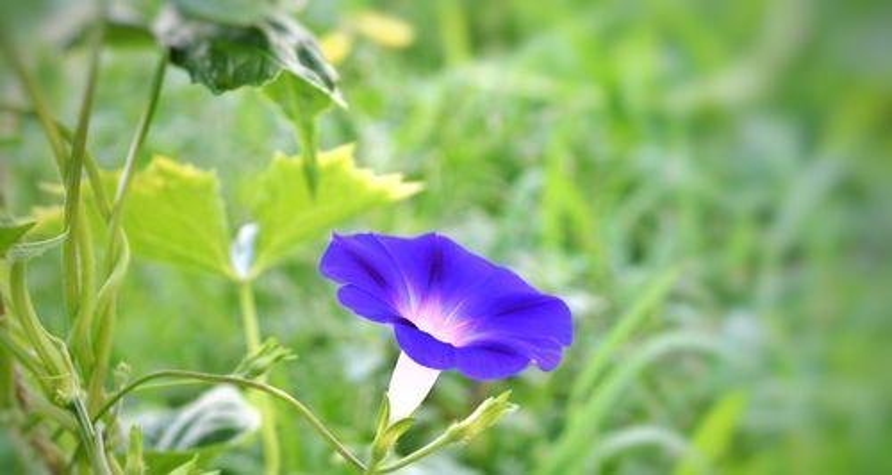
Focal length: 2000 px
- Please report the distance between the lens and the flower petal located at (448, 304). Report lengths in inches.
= 21.6
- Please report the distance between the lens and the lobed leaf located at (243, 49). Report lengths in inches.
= 22.1
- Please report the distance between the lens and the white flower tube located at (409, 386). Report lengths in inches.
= 21.3
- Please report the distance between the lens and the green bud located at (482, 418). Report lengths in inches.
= 20.7
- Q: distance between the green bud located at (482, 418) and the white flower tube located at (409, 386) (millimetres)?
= 25
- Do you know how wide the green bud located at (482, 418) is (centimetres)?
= 0.6
